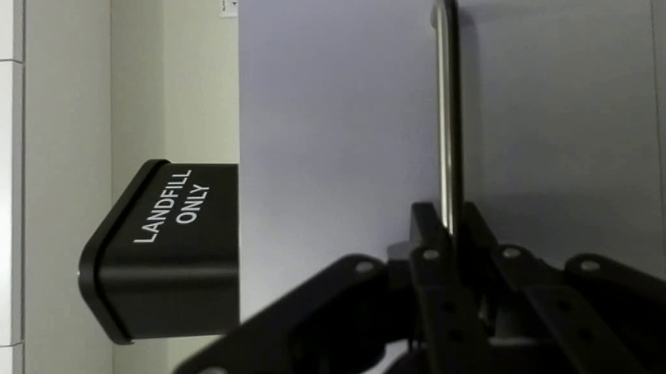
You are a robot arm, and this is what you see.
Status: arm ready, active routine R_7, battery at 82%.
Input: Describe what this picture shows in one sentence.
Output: A black gripper is at a metal bar handle on a plain grey panel, with a black bin marked for landfill beside it, all seen sideways.
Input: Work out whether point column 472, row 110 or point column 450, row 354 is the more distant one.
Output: point column 472, row 110
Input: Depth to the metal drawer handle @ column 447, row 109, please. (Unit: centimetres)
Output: 15.4
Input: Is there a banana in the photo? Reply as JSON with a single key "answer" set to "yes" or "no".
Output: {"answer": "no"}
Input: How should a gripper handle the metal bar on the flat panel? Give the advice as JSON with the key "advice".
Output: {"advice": "Close the fingers firmly around the bar, then pull slowly and steadily without twisting it."}
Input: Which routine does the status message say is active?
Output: The active routine is R_7.
